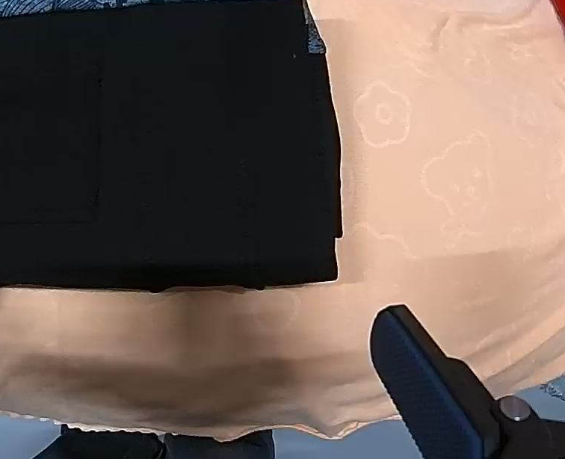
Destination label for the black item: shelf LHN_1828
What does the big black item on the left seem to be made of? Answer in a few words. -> Fabric
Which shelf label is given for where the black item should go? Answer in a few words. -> LHN_1828
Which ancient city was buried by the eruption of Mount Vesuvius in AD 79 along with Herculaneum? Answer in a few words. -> Pompeii
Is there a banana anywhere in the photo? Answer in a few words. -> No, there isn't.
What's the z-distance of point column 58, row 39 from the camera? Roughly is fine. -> 220 mm
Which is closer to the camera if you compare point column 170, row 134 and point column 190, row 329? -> Point column 170, row 134
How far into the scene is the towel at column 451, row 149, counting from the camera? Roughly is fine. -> 334 mm
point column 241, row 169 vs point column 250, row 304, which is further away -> Point column 250, row 304
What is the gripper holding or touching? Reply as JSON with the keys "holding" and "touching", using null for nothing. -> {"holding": null, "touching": null}
